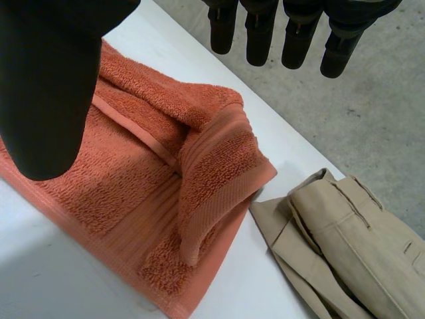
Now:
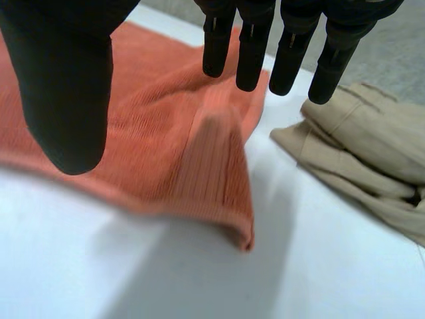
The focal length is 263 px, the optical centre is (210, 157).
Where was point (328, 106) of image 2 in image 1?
[319, 207]
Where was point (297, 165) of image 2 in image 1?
[267, 252]
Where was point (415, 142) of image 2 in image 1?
[399, 282]
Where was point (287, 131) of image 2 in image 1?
[268, 209]
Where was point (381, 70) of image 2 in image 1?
[370, 162]
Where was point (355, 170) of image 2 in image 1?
[326, 285]
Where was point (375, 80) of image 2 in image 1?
[362, 170]
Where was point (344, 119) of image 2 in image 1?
[332, 227]
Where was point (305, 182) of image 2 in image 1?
[270, 278]
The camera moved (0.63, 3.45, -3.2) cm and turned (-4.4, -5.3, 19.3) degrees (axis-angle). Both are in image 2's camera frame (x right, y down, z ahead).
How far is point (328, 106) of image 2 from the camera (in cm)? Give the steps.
In image 1: (319, 207)
Lens distortion: small
With the camera's turn undone = (319, 207) rotated by (4.4, 5.3, -19.3) degrees = (355, 144)
Disparity in y = 144 − 106 = 38 px
Pixels from centre = 144 − 157 = -13 px
Depth = (focal length × move down − pixels from centre × move ahead) ÷ disparity = (263 × 3.45 − (-13) × (-3.2)) ÷ 38 = (907.35 − 41.6) ÷ 38 = 865.75 ÷ 38 = 22.8 cm
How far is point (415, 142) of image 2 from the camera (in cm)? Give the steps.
In image 1: (399, 282)
Lens distortion: small
With the camera's turn undone = (399, 282) rotated by (4.4, 5.3, -19.3) degrees = (463, 191)
Disparity in y = 191 − 142 = 49 px
Pixels from centre = 191 − 157 = 34 px
Depth = (focal length × move down − pixels from centre × move ahead) ÷ disparity = (263 × 3.45 − 34 × (-3.2)) ÷ 49 = (907.35 − (-108.8)) ÷ 49 = 1016.15 ÷ 49 = 20.7 cm
